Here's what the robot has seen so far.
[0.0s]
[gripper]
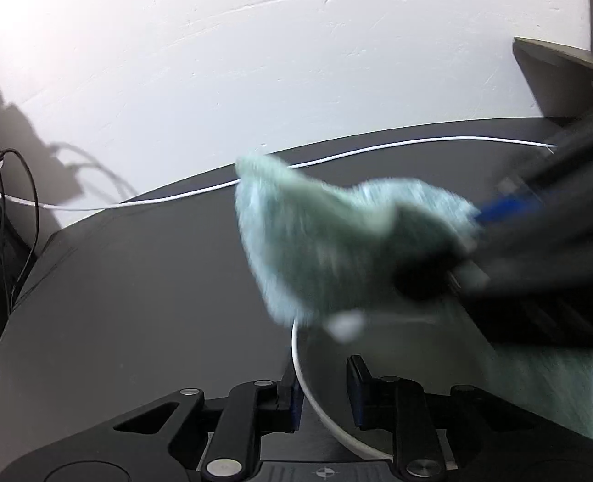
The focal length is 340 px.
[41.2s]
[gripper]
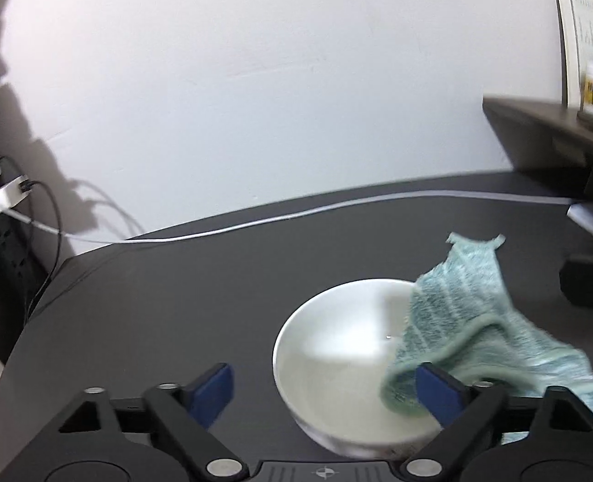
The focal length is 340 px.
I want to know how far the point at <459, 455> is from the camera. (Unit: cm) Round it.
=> 5cm
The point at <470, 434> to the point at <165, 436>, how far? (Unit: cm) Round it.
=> 7cm
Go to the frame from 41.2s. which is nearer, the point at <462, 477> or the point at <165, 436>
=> the point at <462, 477>
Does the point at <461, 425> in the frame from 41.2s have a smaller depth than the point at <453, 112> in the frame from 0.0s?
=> yes
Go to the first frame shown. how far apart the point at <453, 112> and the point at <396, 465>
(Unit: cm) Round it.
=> 48cm
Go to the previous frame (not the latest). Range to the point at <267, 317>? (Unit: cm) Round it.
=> 24cm
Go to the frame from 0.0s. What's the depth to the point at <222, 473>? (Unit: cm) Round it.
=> 5cm
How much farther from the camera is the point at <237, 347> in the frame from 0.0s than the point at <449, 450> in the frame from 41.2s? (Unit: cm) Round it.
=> 16cm
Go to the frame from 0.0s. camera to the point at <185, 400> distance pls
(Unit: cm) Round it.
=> 9cm
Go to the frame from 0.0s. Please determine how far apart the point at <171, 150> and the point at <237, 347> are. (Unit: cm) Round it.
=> 34cm
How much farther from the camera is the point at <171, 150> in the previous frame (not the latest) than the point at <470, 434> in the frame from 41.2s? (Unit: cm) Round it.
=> 39cm
